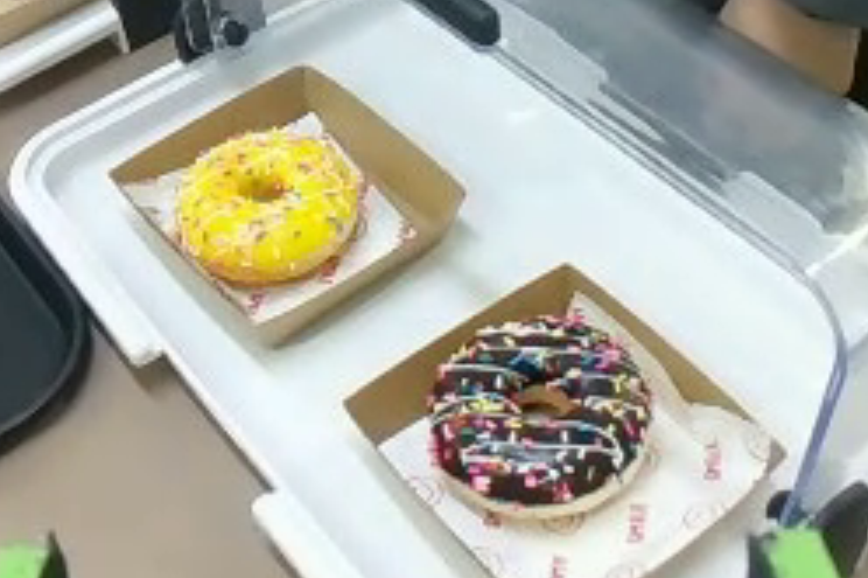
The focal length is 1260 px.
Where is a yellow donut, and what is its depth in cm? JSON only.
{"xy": [267, 201], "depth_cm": 62.5}
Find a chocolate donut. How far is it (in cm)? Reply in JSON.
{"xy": [540, 408], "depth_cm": 50.6}
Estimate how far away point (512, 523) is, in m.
0.494
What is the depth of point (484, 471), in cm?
49.4
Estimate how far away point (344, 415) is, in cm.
55.9
